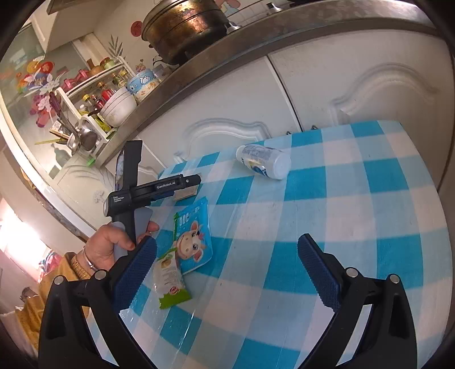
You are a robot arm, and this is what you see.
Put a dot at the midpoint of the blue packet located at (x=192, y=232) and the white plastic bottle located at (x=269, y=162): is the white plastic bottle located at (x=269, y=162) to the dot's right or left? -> Right.
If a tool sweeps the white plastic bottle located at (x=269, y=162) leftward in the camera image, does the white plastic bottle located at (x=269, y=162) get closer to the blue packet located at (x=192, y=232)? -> Yes.
